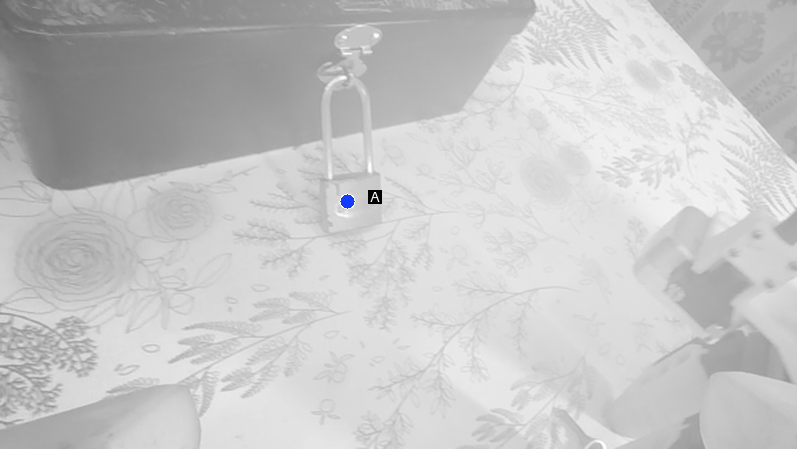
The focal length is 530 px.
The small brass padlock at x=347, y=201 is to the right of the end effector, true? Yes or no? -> No
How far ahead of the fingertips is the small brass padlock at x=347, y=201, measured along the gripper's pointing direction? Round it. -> 6 in from the fingertips.
